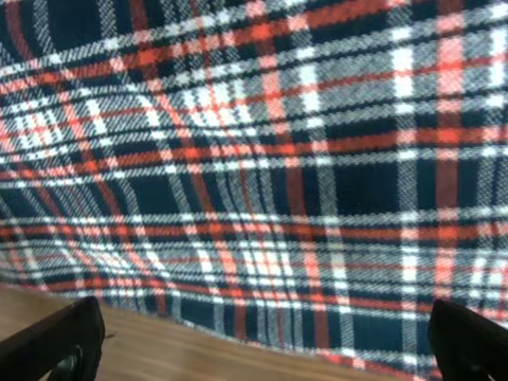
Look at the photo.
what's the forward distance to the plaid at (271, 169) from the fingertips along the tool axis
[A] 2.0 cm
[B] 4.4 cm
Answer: [B]
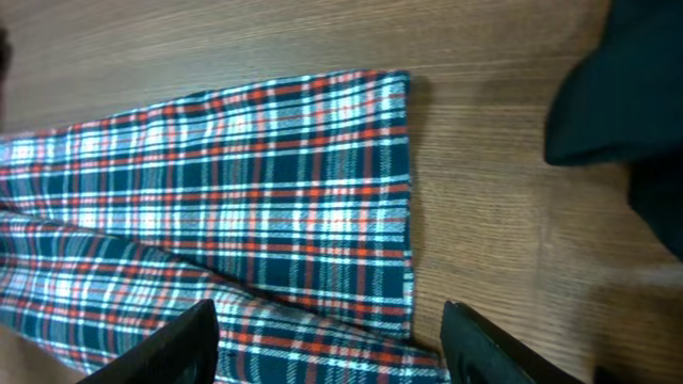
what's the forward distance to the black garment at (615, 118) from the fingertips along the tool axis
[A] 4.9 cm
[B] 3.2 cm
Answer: [A]
